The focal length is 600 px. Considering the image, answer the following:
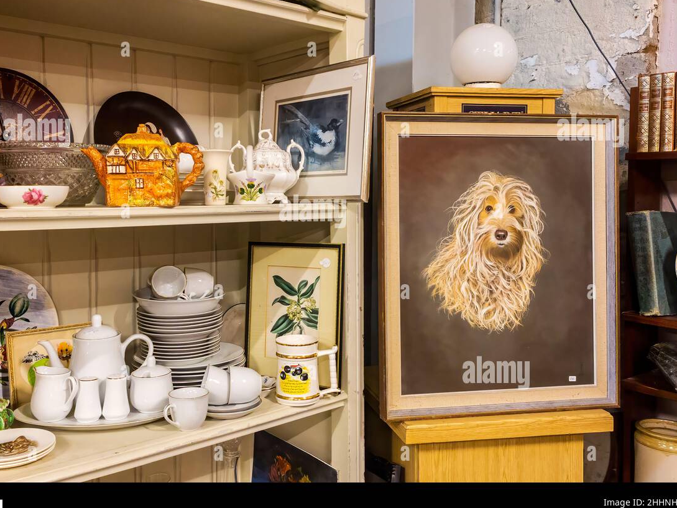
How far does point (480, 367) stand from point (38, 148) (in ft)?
3.58

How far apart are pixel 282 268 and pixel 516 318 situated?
597 mm

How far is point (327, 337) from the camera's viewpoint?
148cm

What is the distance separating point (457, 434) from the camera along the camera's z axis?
1419 mm

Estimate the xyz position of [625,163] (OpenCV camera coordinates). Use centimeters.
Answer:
(88, -28, 188)

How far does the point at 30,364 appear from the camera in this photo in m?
1.27

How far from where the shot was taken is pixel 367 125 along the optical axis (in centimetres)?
138

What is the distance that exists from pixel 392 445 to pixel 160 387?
654 mm

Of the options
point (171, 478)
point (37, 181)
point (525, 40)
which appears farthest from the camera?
point (525, 40)

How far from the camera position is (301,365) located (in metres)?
1.39

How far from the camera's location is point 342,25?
1448 mm

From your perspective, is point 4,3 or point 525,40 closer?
point 4,3

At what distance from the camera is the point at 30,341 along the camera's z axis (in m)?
1.27

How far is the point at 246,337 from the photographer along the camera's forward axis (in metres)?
1.60

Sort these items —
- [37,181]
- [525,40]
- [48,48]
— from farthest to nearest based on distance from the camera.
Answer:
[525,40], [48,48], [37,181]

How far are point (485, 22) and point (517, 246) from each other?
3.62 ft

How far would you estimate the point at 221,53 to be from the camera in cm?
166

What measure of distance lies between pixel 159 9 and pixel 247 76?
446 millimetres

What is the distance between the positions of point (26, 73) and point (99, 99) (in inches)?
6.8

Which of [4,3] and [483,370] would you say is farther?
[483,370]

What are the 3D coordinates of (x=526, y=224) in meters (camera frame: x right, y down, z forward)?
(0.46, -0.07, 1.50)

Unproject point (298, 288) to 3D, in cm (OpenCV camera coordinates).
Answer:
(-10, 9, 152)

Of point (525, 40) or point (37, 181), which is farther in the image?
point (525, 40)
